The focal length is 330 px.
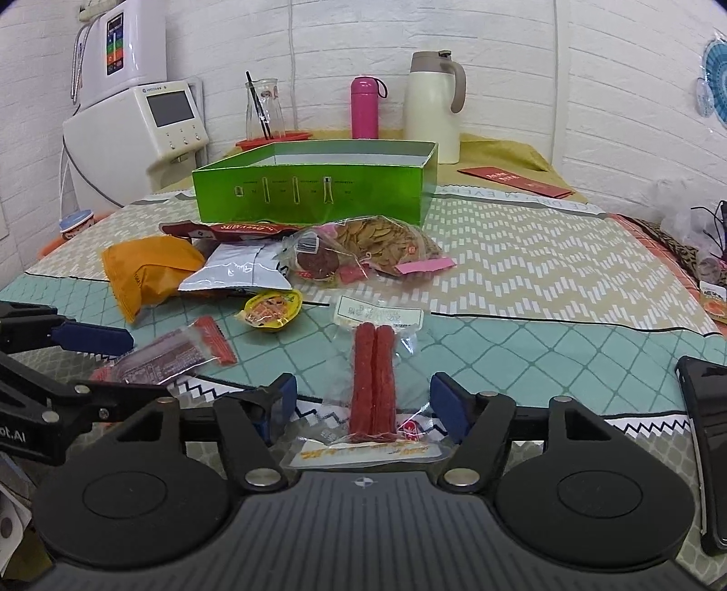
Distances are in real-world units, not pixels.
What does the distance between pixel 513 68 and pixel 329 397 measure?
2.762 ft

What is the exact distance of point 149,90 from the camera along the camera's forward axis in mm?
611

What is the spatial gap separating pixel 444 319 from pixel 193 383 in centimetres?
15.7

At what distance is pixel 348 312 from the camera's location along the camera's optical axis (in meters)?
0.215

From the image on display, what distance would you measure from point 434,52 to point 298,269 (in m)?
0.626

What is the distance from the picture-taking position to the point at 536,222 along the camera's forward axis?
1.194 ft

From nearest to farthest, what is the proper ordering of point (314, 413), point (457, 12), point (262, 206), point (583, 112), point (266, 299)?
point (314, 413) < point (266, 299) < point (262, 206) < point (457, 12) < point (583, 112)

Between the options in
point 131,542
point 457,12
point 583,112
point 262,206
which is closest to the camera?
point 131,542

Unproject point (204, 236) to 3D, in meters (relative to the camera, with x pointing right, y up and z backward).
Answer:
(-0.148, 0.055, -0.285)

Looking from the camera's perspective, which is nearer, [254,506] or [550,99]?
[254,506]

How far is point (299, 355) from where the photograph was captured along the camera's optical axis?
191 mm

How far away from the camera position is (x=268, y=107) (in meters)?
0.683

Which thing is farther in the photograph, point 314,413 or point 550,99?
point 550,99

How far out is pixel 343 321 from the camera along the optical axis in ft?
0.692

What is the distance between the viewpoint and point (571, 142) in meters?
0.680

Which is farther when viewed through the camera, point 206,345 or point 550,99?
point 550,99

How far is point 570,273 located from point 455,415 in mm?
223

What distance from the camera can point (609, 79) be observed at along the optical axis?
0.556m

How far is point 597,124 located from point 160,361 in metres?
0.975

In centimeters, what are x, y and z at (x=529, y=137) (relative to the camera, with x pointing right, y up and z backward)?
(40.8, 39.4, -70.8)

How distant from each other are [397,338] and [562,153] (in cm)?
79.6

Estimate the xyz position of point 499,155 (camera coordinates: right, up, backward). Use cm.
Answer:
(32.2, 33.7, -72.0)

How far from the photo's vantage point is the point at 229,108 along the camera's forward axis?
2.627 ft
